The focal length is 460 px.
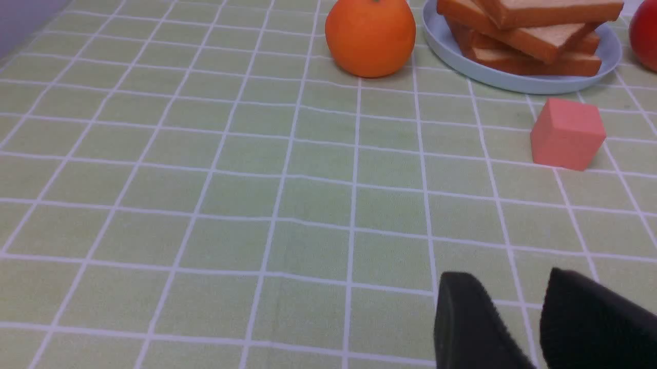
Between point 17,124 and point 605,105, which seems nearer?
point 17,124

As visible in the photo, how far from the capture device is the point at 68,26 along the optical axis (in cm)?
42.6

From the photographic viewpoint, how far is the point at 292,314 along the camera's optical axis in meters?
0.242

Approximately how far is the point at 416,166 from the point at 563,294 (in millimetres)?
224

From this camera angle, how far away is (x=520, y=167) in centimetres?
33.6

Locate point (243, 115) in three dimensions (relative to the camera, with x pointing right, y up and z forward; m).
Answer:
(-0.067, 0.058, 0.355)

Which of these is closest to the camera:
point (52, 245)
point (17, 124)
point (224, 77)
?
point (52, 245)

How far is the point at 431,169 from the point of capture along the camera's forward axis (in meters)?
0.328

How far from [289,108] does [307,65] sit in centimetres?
6.4

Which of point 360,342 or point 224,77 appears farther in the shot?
point 224,77

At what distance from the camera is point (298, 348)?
0.755 ft

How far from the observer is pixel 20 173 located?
0.297 meters

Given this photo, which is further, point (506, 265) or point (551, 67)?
point (551, 67)

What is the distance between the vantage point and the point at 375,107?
37.4cm

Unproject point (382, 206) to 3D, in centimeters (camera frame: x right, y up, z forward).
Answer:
(3.4, -1.1, 30.0)

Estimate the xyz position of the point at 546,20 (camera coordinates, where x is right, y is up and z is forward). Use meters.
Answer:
(0.173, 0.136, 0.372)

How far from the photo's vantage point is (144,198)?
29.0 cm

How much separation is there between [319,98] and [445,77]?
11.9 centimetres

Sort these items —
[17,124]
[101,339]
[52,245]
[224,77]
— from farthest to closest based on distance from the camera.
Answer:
[224,77]
[17,124]
[52,245]
[101,339]

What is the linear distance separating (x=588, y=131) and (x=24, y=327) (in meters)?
0.353

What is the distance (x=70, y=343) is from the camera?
0.224 m

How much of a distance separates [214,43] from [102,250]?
0.235m

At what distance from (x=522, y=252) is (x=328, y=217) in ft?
0.393
